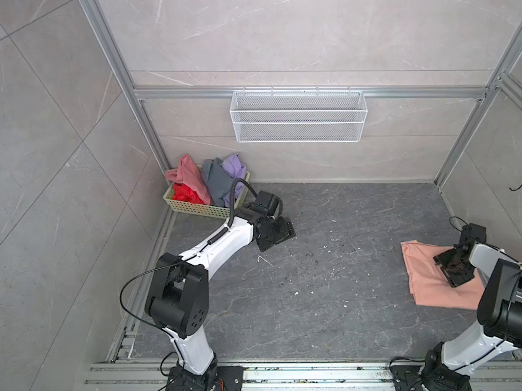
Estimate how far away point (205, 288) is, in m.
0.484
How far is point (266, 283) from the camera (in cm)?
93.5
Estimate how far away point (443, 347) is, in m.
0.659
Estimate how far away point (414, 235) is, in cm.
105.9
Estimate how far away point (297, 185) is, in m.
1.220
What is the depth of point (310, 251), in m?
1.009
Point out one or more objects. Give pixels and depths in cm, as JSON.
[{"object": "red t-shirt", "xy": [180, 192], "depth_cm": 101.1}, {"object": "pink t-shirt", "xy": [186, 173], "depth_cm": 106.7}, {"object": "green plastic laundry basket", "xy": [206, 209], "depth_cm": 106.5}]
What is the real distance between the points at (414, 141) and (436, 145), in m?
0.097
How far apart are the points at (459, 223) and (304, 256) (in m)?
0.665
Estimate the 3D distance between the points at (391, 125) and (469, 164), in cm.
34.1
